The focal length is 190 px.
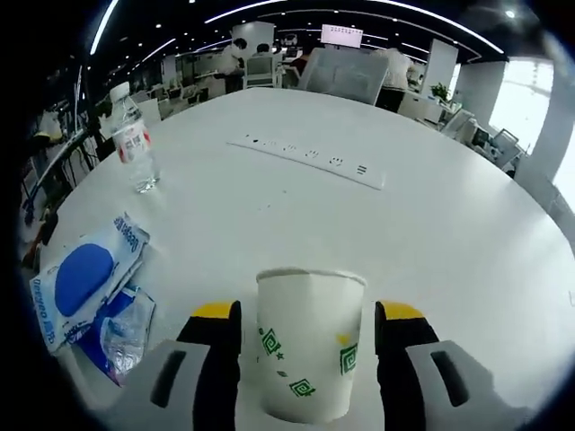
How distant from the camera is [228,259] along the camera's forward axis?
0.557ft

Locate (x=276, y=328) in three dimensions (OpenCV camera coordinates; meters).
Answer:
(-0.013, 0.052, 0.080)

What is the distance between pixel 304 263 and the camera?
17.3 cm

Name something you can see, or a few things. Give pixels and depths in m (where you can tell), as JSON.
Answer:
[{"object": "bottle", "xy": [135, 139]}, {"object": "white paper cup", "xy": [310, 341], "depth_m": 0.074}, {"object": "round white table", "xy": [449, 233], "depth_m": 0.211}, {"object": "built-in socket strip", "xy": [310, 160], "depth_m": 0.295}]

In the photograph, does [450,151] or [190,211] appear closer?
[190,211]

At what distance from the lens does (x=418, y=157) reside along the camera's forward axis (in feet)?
1.18

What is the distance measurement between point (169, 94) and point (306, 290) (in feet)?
17.95

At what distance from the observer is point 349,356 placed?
3.00 inches

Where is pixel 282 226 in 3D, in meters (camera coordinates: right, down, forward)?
(-0.022, 0.008, 0.201)

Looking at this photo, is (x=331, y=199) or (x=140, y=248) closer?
(x=140, y=248)

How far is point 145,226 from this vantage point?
183 mm

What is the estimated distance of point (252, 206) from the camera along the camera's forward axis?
0.713 feet

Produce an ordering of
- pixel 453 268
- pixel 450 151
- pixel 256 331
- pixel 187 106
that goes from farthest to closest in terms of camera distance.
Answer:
1. pixel 187 106
2. pixel 450 151
3. pixel 453 268
4. pixel 256 331

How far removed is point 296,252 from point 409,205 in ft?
0.58

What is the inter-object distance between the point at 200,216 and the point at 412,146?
483mm

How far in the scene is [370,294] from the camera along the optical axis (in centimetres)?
15.5

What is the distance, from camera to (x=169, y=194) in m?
0.22

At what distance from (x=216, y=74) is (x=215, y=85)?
17.73 inches
